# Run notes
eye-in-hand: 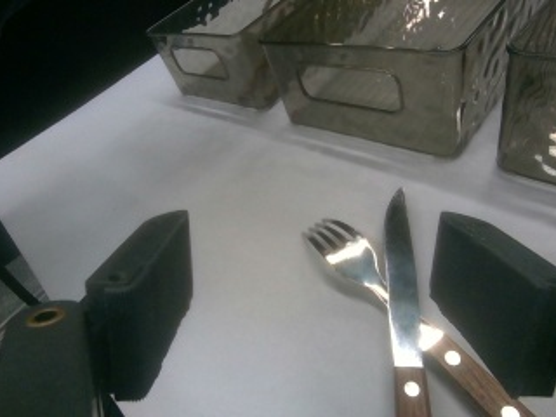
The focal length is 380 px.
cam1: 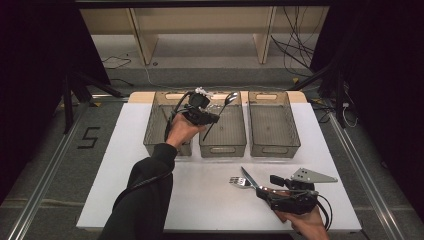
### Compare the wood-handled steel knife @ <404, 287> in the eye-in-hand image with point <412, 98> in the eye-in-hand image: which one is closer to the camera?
The wood-handled steel knife @ <404, 287> in the eye-in-hand image

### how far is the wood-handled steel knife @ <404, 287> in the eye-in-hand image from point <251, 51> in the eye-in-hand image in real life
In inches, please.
Approximately 9.3 inches

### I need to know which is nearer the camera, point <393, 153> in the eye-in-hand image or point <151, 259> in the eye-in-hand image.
Point <151, 259> in the eye-in-hand image

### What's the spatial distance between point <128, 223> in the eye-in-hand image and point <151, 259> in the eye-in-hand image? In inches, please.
Approximately 10.0 inches

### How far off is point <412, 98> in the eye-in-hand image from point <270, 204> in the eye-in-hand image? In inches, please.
Approximately 4.6 inches

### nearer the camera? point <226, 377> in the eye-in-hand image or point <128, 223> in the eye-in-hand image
Point <226, 377> in the eye-in-hand image

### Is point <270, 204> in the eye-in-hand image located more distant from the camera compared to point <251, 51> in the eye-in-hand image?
Nope

